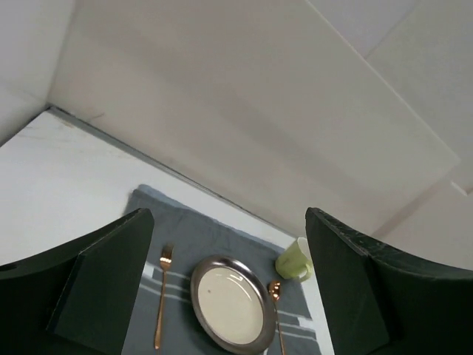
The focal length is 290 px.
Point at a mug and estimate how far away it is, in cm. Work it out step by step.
Location: (294, 262)
Edges: (286, 249), (311, 275)
Size in the image = sqrt((311 - 286)^2 + (275 - 249)^2) = 36 px
True size: about 9.5 cm
Distance from the camera = focal length * true size / size in the image = 290 * 9.5 / 36 = 76.5 cm
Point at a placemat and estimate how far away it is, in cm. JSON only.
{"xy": [197, 236], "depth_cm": 71.6}
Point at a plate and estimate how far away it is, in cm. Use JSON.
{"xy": [232, 303], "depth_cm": 63.0}
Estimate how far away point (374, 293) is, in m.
0.07
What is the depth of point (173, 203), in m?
0.75
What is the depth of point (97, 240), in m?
0.10
